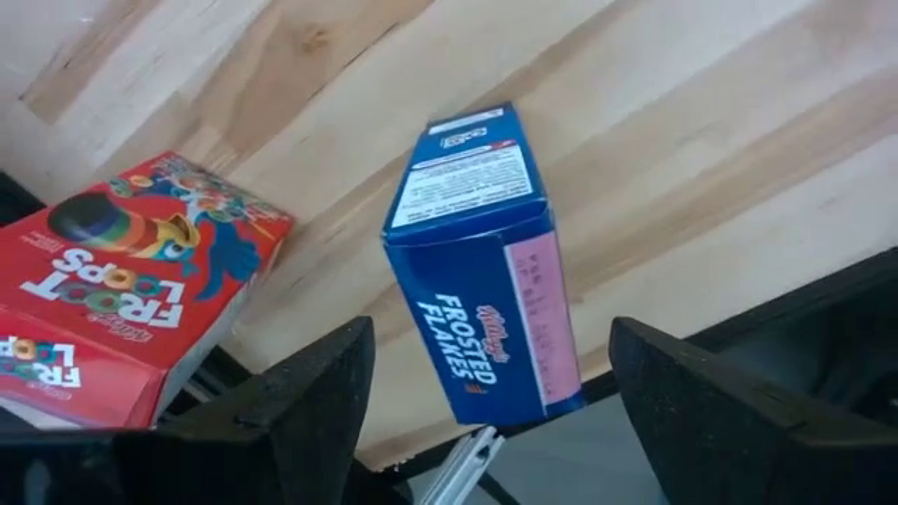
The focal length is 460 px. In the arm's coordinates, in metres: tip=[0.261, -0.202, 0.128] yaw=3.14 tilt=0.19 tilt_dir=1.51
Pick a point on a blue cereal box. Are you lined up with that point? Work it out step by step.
Blue cereal box: at (484, 267)
Going straight down, the gripper lands at: (491, 305)
Offset right in the image ≈ -0.003 m
Offset up in the image ≈ 0.011 m
Image right, in the arm's axes = (cos(yaw), sin(yaw)) = (cos(3.14), sin(3.14)) = (-1.000, 0.002)
Image up, in the arm's axes = (-sin(yaw), cos(yaw)) = (-0.002, -1.000)
Move = offset right * image right + offset up * image up = -0.003 * (-1.000, 0.002) + 0.011 * (-0.002, -1.000) = (0.003, -0.011) m
Goal = tip + move = (0.261, -0.202) + (0.003, -0.011) = (0.264, -0.213) m
Length of the move = sqrt(0.003^2 + (-0.011)^2) = 0.011 m
Lined up (within 0.02 m)? 0.011 < 0.02, so yes
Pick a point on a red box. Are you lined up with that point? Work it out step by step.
Red box: at (128, 300)
Going straight down, the gripper lands at: (491, 305)
Offset right in the image ≈ -0.121 m
Offset up in the image ≈ -0.018 m
Image right, in the arm's axes = (cos(yaw), sin(yaw)) = (cos(3.14), sin(3.14)) = (-1.000, 0.002)
Image up, in the arm's axes = (-sin(yaw), cos(yaw)) = (-0.002, -1.000)
Move = offset right * image right + offset up * image up = -0.121 * (-1.000, 0.002) + (-0.018) * (-0.002, -1.000) = (0.121, 0.018) m
Goal = tip + move = (0.261, -0.202) + (0.121, 0.018) = (0.382, -0.184) m
Length of the move = sqrt(0.121^2 + 0.018^2) = 0.122 m
Lined up (within 0.02 m)? 0.122 >= 0.02, so no
